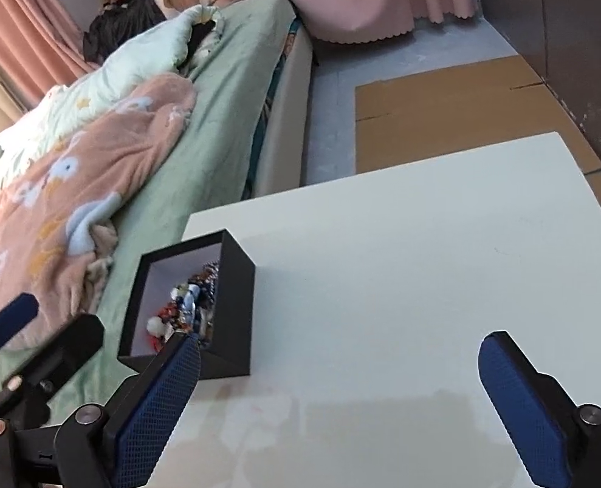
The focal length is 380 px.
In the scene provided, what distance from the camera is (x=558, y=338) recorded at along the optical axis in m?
0.208

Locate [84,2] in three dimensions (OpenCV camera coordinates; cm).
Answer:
(-135.3, -142.8, 163.8)

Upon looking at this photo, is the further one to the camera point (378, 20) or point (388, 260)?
point (378, 20)

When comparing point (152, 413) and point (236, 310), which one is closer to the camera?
point (152, 413)

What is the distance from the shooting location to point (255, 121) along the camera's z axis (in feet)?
2.538

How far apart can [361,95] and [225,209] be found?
105.9cm

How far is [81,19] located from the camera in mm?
1621

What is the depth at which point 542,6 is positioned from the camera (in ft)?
2.496

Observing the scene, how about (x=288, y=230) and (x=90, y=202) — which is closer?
(x=288, y=230)

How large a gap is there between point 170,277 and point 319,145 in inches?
36.68

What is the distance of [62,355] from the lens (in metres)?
0.119

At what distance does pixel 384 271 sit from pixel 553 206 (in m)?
0.160

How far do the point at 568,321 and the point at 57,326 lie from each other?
1.822 feet

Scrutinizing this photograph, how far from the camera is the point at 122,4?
5.562 ft

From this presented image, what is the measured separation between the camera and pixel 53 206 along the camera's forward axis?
0.529 m

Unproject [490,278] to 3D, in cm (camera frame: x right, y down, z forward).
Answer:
(14.4, 2.8, 25.9)

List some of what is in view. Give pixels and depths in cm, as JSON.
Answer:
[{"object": "box", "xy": [234, 303], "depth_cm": 30.8}, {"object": "table", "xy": [423, 242], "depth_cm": 30.7}, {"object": "jewelry", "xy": [186, 303], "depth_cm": 31.3}]

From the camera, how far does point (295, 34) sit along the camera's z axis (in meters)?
1.254
